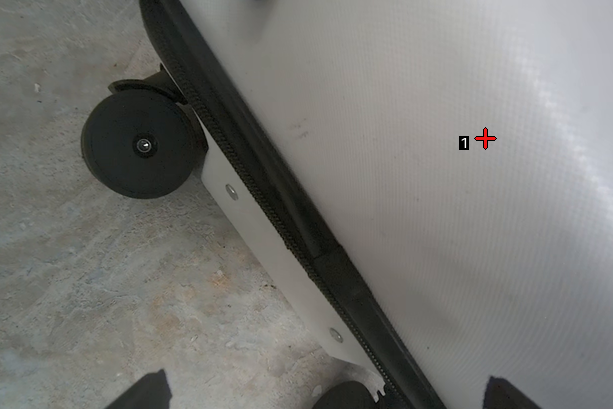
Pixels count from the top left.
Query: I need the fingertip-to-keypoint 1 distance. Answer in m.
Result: approx. 0.075 metres
